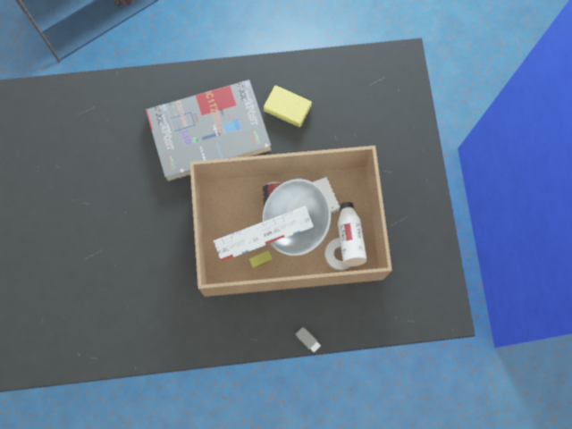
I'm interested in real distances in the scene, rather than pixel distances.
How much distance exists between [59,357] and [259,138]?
2.040 ft

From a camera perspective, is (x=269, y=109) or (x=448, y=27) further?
(x=448, y=27)

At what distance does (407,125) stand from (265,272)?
461mm

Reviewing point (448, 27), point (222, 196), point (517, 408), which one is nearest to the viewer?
point (222, 196)

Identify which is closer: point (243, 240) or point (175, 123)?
point (243, 240)

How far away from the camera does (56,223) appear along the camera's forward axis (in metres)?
1.50

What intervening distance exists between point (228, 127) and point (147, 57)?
1.19 meters

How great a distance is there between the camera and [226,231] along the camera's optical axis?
149.8 cm

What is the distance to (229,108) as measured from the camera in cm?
153.5

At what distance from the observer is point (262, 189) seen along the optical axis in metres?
1.52

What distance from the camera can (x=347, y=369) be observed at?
91.10 inches

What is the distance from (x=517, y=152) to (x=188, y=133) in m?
0.96

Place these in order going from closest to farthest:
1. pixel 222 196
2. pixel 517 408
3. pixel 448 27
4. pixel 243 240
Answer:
1. pixel 243 240
2. pixel 222 196
3. pixel 517 408
4. pixel 448 27

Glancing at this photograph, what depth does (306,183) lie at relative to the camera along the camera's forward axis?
1.41 meters

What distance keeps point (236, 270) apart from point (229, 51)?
133.5 cm

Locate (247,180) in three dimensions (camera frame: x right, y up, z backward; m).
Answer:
(-0.086, 0.074, -1.526)

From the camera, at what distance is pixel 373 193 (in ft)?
4.82

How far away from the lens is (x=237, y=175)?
1513 mm

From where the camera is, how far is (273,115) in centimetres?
156.3

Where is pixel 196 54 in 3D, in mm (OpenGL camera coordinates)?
(-335, 598, -2587)

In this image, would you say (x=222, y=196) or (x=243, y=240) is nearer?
(x=243, y=240)

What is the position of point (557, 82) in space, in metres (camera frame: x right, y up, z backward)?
(0.646, 0.314, -1.653)

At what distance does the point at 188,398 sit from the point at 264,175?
41.73 inches
